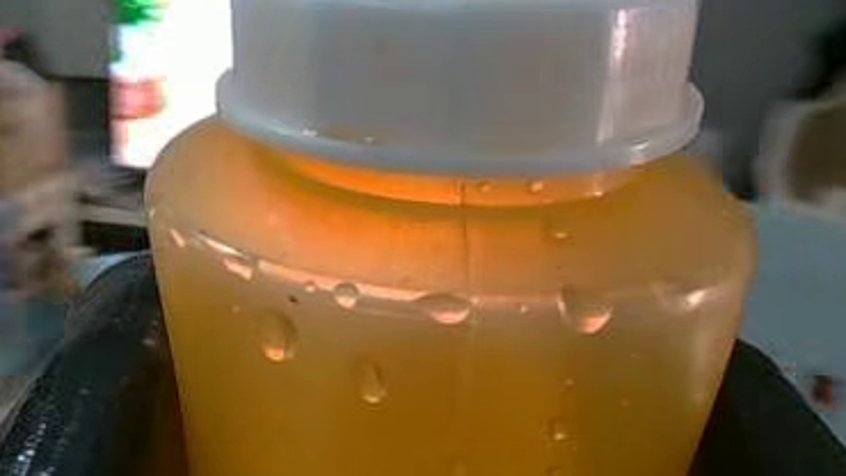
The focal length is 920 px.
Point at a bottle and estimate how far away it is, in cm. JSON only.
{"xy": [453, 278], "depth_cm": 5.9}
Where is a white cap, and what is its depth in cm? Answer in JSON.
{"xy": [465, 42], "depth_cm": 5.8}
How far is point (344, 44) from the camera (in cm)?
6.1
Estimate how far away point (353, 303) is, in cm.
5.9
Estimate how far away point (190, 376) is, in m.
0.07
